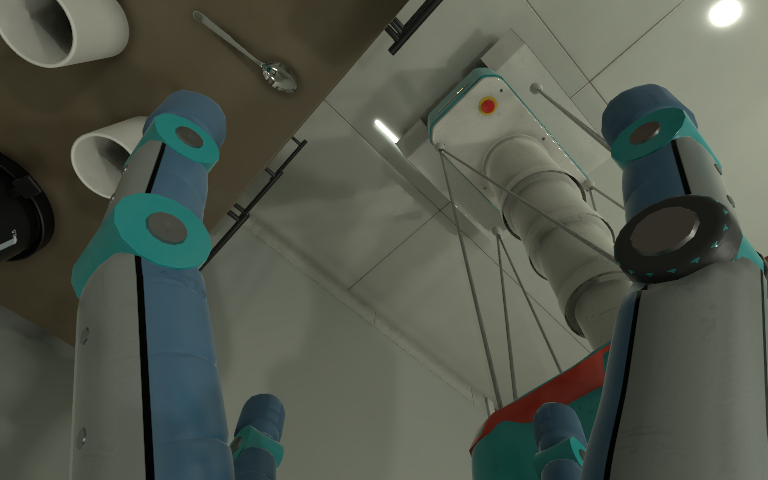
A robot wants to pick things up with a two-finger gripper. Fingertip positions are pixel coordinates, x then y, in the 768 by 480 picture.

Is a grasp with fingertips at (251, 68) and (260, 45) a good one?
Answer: Yes

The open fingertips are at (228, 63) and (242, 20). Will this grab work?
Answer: Yes

